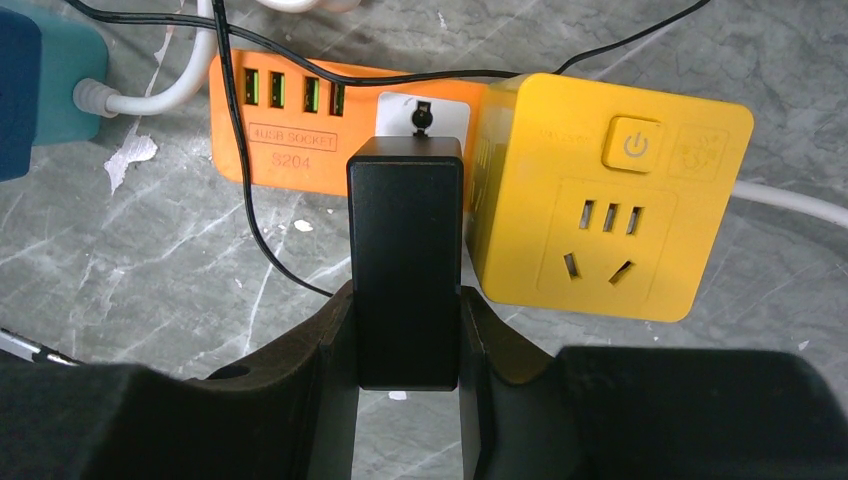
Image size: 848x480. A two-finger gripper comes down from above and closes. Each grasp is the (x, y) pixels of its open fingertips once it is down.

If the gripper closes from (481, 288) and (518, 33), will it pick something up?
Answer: Yes

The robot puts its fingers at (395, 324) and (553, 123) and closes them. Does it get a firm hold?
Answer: No

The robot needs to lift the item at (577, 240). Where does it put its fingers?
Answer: [[460, 266], [651, 51]]

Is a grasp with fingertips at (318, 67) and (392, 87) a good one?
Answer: No

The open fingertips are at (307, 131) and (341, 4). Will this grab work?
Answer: Yes

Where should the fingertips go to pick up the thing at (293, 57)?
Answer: [[351, 117], [358, 36]]

